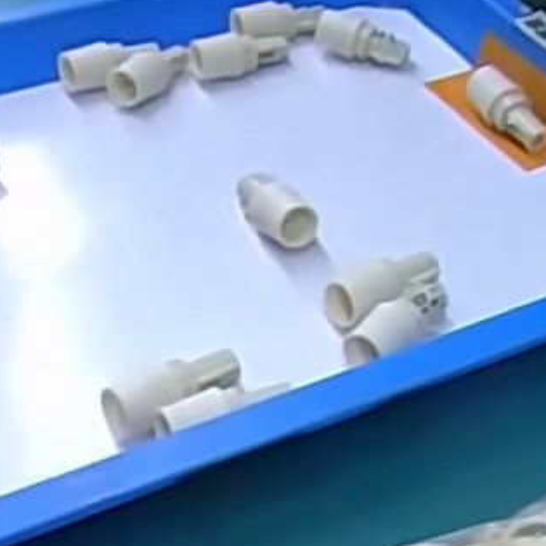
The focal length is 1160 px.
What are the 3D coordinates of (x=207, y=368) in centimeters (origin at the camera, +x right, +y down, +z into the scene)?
(-2.4, 3.6, 44.0)

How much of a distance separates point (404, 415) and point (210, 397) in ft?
0.246

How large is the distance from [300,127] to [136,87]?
0.088 metres

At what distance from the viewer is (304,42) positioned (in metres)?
0.640

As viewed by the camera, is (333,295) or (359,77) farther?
(359,77)

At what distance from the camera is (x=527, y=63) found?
1.840ft

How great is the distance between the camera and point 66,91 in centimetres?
62.3

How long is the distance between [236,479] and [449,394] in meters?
0.087

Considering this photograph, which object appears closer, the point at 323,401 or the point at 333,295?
the point at 323,401

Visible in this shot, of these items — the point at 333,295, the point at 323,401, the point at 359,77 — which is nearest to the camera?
the point at 323,401

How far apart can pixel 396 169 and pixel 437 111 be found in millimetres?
38

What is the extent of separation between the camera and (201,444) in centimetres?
38.0

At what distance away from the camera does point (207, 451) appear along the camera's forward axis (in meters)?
0.380

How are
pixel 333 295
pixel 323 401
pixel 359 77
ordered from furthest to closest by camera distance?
pixel 359 77 → pixel 333 295 → pixel 323 401

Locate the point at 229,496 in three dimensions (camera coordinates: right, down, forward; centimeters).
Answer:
(-1.5, 8.1, 42.7)

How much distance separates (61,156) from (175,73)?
0.073 meters

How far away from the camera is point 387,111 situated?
0.619 m

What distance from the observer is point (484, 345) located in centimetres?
41.1

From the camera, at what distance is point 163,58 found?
0.613m

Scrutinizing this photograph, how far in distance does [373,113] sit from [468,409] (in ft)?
0.750

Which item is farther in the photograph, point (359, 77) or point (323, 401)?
point (359, 77)

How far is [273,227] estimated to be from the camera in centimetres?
49.7

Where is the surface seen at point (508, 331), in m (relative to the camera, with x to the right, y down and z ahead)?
(0.085, 0.021, 0.413)
